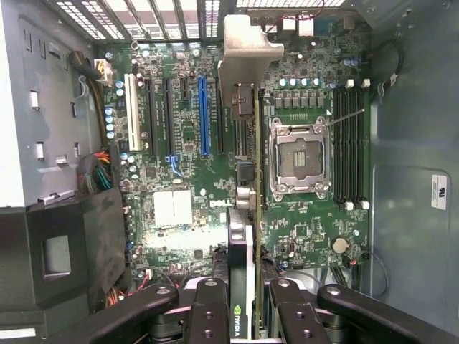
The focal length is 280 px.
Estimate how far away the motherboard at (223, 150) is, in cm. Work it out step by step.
Real size ~ 30.3 cm
Edges: (120, 158), (368, 139)
Size in the image = sqrt((368 - 120)**2 + (158 - 139)**2) = 249 px
Distance from the camera = focal length * real size / size in the image = 280 * 30.3 / 249 = 34.1 cm
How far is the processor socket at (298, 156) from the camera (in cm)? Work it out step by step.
Real size ~ 8.2 cm
Edges: (298, 126), (300, 192)
Size in the image = sqrt((300 - 298)**2 + (192 - 126)**2) = 66 px
Distance from the camera = focal length * real size / size in the image = 280 * 8.2 / 66 = 34.8 cm
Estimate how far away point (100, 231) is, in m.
0.257
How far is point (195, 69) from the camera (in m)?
0.332
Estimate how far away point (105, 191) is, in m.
0.279
